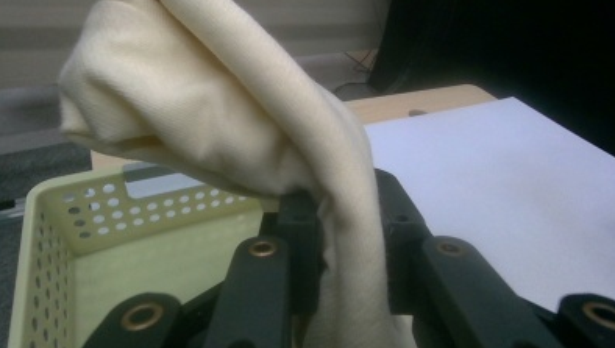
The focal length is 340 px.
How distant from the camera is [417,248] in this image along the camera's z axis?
7.6cm

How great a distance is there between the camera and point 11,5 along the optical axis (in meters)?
1.018

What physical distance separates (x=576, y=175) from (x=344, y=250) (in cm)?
62.5

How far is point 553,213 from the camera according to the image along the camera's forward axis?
46.4 cm

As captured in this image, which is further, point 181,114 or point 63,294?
point 63,294

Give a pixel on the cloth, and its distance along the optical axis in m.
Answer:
(348, 222), 0.081 m

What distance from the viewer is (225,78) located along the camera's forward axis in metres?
0.089

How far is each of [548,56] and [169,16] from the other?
4.113ft

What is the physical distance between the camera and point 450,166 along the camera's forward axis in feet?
1.662

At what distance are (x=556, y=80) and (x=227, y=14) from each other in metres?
1.218

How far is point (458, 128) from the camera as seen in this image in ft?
1.949

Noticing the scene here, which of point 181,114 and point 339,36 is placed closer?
point 181,114

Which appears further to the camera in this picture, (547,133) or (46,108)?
(46,108)

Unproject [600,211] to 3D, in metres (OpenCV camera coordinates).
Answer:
(0.418, 0.054, 0.484)

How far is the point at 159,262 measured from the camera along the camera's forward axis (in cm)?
31.5

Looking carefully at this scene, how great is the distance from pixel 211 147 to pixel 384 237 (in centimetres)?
5.0

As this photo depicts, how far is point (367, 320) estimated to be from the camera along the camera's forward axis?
80 millimetres

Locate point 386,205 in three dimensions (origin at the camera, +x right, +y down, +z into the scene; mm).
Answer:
(20, 8, 88)
